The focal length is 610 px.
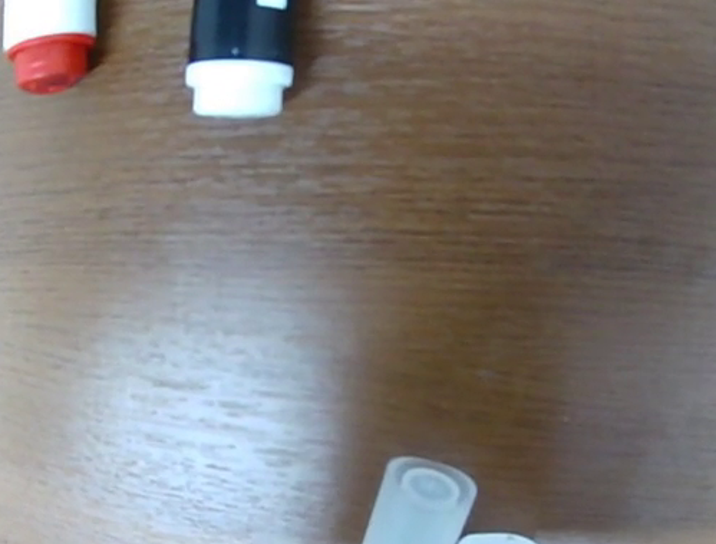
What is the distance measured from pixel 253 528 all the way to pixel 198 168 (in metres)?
0.068

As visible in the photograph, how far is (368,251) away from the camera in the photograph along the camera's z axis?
9.5 cm

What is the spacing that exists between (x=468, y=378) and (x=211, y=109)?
2.27 inches

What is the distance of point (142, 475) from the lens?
0.362 ft

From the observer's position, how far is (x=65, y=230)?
10.2cm

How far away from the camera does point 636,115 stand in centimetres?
8.4

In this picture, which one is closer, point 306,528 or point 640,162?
point 640,162

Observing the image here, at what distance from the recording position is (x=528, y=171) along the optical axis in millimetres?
88

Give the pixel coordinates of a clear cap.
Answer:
(413, 520)

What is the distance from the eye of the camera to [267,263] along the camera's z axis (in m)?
0.097

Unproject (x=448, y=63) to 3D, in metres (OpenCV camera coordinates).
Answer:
(0.013, -0.031, 0.087)

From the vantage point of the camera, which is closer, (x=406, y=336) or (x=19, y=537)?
(x=406, y=336)

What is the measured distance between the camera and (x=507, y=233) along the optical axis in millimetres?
91

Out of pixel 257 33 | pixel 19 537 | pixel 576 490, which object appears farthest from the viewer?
pixel 19 537

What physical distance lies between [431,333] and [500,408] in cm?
1.7

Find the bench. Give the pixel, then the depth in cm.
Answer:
(696, 246), 8.7 cm

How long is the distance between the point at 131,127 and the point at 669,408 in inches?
4.09

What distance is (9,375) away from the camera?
0.364 ft

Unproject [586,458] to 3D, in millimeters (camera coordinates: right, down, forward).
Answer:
(39, 32, 97)
